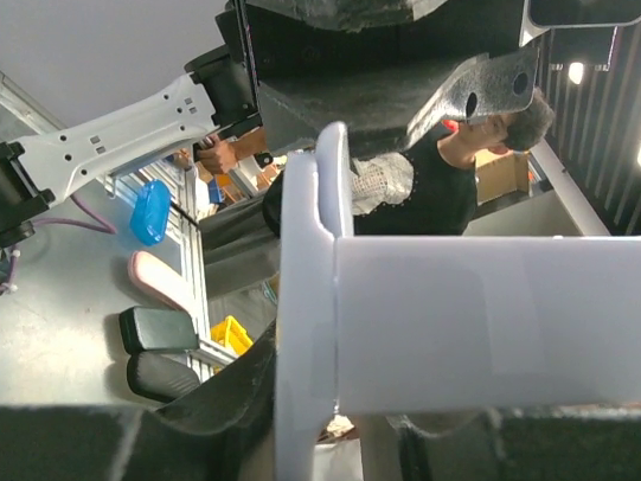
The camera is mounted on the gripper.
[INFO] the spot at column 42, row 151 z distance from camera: 16.9 in
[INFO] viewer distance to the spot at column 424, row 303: 2.9 in
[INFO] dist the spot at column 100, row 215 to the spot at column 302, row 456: 30.2 in
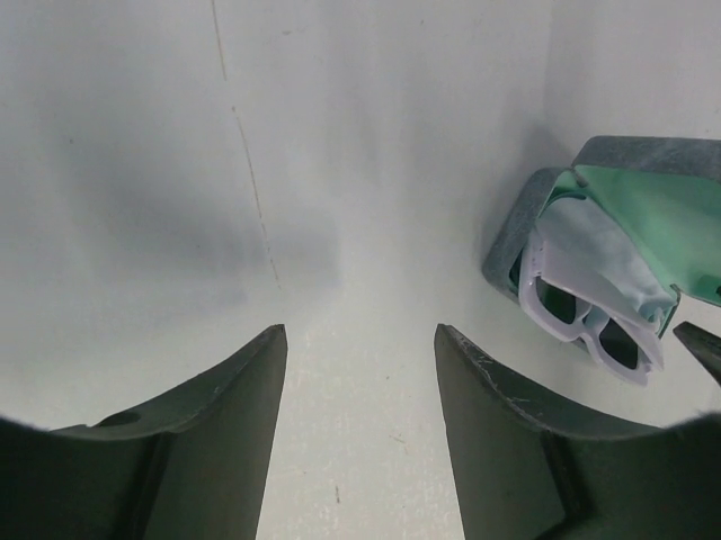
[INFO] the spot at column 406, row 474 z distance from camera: 9.0 in
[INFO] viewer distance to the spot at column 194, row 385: 3.7 in
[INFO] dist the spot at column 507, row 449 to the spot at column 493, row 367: 1.2 in
